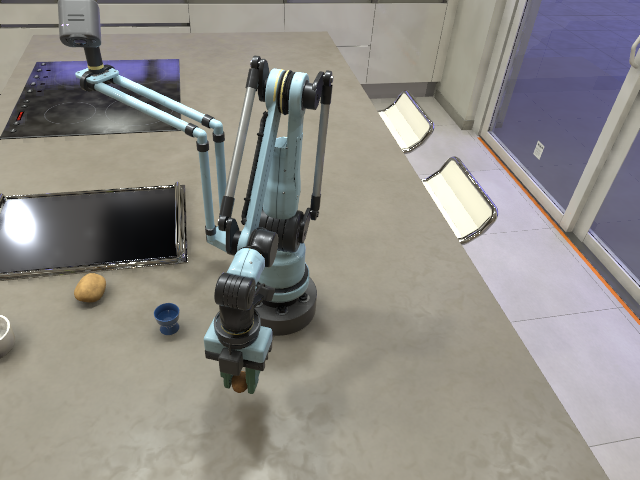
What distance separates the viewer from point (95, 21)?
904 millimetres

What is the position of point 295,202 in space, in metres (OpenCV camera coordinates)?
(-0.043, -0.065, 0.917)

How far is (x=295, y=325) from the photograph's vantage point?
3.399 feet

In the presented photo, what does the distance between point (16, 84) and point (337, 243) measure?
132.8 cm

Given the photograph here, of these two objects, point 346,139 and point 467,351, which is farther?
point 346,139

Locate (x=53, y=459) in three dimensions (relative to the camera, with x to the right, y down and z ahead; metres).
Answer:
(-0.418, 0.345, 0.827)

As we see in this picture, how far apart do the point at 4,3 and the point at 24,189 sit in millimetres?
2410

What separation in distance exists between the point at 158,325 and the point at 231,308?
35.7cm

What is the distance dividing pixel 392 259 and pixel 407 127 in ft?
3.732

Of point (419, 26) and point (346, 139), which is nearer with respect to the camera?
point (346, 139)

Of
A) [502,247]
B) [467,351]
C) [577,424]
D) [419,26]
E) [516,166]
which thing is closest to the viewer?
[467,351]

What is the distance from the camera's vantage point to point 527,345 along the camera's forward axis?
2278 millimetres

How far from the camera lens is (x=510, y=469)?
2.822 feet

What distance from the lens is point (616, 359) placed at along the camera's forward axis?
7.377ft

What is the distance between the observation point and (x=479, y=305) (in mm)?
1139

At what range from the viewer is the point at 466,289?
1.175 metres

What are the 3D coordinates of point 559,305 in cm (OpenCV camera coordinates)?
(112.6, 30.8, 247.5)

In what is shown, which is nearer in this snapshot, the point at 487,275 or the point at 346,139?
the point at 346,139

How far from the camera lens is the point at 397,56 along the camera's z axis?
381.6cm

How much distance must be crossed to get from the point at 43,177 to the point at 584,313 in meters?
2.281

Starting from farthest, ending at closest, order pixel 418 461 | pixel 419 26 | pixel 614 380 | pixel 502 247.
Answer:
pixel 419 26 → pixel 502 247 → pixel 614 380 → pixel 418 461

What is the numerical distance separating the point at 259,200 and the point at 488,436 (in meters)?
0.559

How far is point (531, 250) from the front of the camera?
2.773 m
